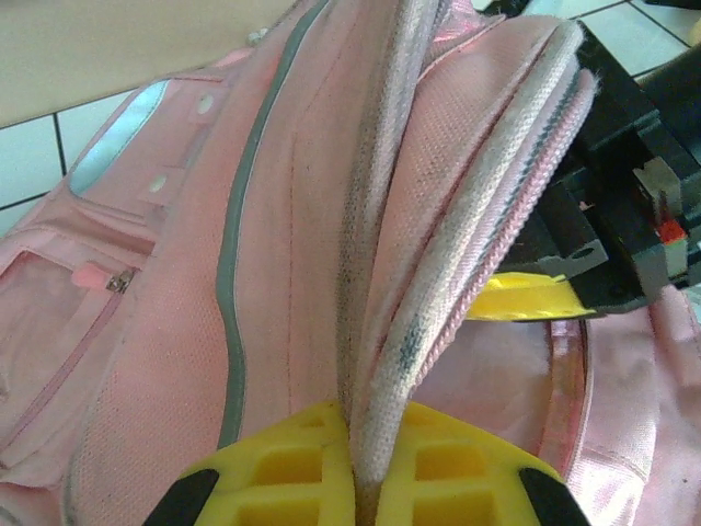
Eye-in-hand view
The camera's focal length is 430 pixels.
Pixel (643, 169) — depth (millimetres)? Depth: 115 millimetres.
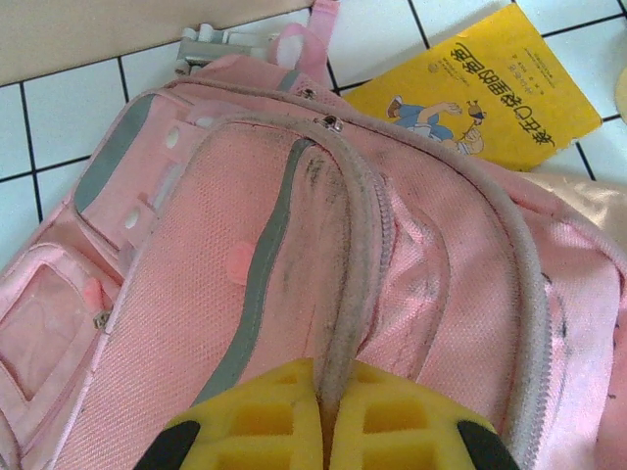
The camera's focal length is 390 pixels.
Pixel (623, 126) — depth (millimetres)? Depth: 360 millimetres.
